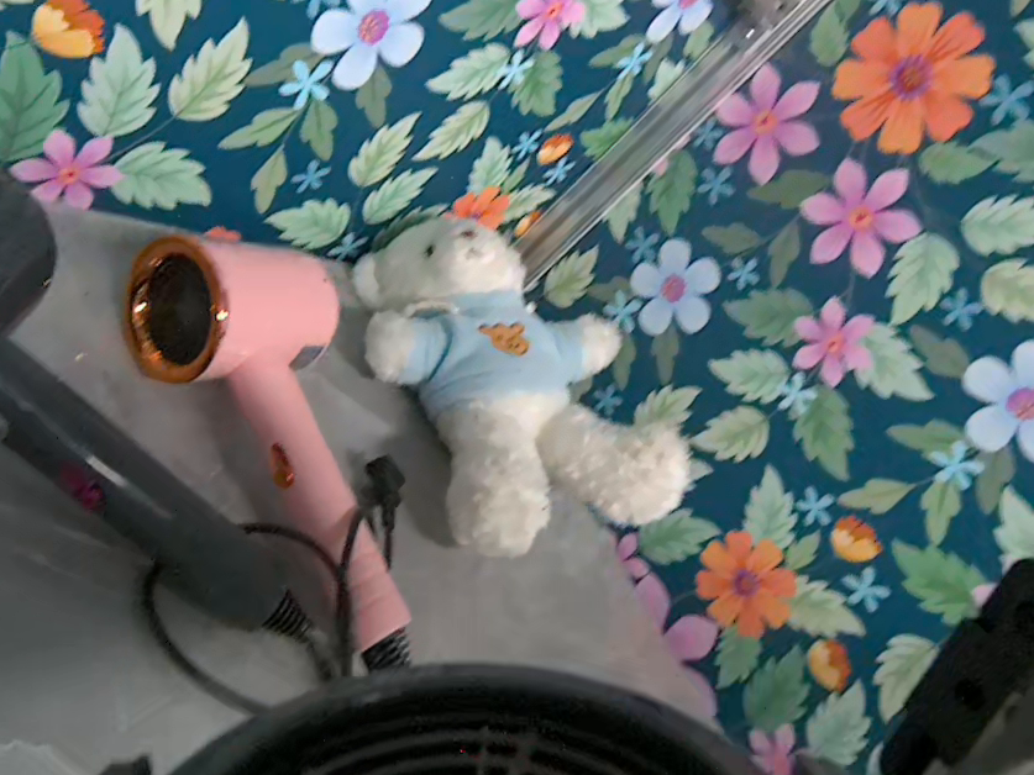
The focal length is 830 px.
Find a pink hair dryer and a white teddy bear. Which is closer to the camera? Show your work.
Pink hair dryer: at (226, 307), depth: about 44.0 cm
White teddy bear: at (457, 338), depth: about 62.8 cm
Comparison: 44.0 < 62.8
Answer: pink hair dryer
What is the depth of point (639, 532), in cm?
81.5
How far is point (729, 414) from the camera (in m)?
0.776
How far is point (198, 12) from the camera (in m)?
0.467
